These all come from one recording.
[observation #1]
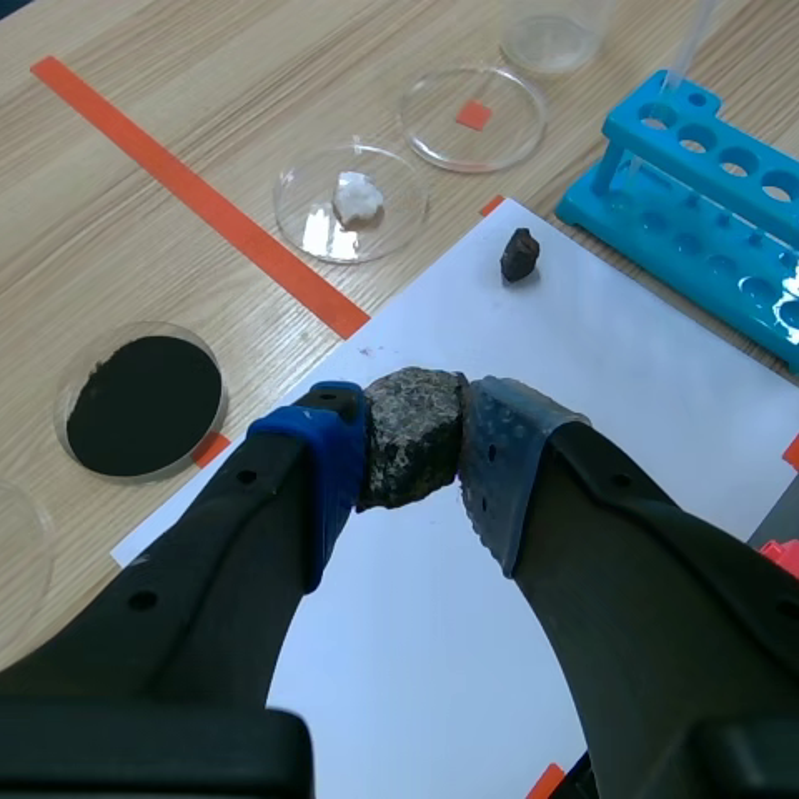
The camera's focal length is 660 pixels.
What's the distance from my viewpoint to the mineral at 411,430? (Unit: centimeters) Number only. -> 13.7
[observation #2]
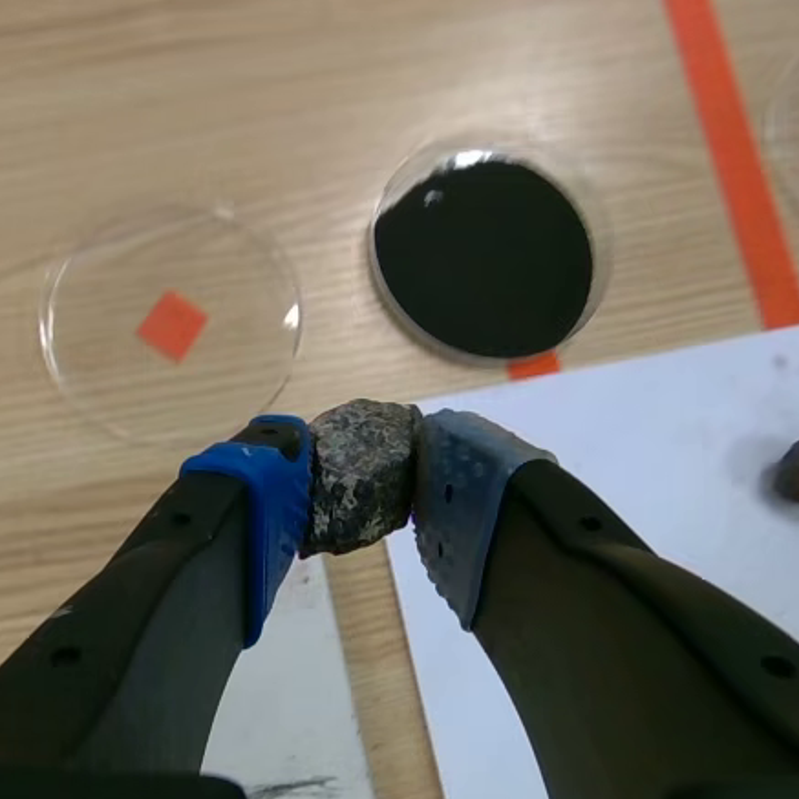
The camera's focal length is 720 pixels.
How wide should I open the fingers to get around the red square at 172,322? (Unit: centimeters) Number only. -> 1.9
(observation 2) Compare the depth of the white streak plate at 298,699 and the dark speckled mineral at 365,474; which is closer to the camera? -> dark speckled mineral
